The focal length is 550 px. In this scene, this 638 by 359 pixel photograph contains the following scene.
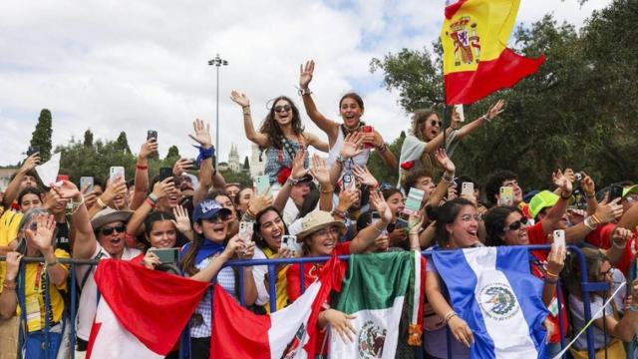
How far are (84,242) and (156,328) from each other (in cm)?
92

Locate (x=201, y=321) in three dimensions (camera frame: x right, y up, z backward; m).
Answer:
(-0.83, -1.01, -3.87)

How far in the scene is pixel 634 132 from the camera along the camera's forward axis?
22.4 m

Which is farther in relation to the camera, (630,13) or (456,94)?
(630,13)

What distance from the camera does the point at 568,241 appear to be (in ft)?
14.3

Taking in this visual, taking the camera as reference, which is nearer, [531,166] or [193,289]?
[193,289]

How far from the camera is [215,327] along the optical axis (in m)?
3.72

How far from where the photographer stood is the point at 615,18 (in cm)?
1633

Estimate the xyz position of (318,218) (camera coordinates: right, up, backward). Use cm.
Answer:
(0, -30, -421)

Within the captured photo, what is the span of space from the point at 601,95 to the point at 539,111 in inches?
89.9

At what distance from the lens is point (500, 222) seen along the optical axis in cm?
446

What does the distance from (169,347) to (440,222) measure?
2261 millimetres

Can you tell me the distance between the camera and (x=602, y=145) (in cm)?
2455

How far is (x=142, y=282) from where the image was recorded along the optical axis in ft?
12.5

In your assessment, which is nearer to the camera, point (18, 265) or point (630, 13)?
point (18, 265)

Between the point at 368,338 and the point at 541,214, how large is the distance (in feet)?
9.07

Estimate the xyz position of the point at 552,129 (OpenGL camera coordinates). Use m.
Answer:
(9.75, 2.10, -22.73)

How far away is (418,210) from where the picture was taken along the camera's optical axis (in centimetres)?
440

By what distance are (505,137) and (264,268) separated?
21.3 metres

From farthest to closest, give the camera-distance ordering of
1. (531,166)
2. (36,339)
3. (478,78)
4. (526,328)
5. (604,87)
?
(531,166) > (604,87) > (478,78) > (36,339) > (526,328)

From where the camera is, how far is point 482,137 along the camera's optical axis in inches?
934

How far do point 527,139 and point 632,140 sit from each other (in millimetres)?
8785

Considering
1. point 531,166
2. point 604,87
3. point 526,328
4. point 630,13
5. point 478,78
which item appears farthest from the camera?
point 531,166
